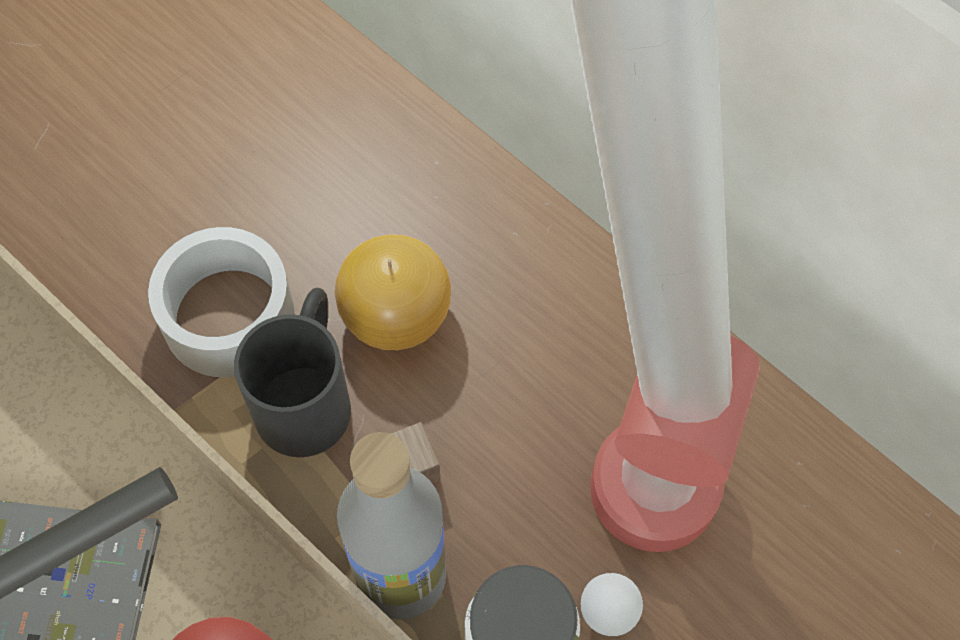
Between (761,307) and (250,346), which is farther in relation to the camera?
(761,307)

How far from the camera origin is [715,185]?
54.8cm

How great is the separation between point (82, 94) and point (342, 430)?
0.359 m

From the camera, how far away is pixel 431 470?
88.5cm

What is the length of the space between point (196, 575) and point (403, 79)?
420 mm

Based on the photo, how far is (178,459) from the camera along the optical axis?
0.913 meters

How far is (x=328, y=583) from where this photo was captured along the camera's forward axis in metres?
0.846

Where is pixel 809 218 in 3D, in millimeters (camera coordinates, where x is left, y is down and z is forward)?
(-252, -78, 1012)

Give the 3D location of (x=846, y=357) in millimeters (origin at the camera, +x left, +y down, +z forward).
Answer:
(-308, 32, 1114)

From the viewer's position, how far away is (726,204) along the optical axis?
3.561ft

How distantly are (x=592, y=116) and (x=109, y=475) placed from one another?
52.3 centimetres

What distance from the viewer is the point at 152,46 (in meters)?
1.064

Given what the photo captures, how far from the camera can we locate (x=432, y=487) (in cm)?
75.7

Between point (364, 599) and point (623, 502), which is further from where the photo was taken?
point (623, 502)

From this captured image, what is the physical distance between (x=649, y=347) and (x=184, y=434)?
0.337 m

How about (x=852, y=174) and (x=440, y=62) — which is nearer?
(x=852, y=174)

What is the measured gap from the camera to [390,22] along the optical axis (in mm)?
1310
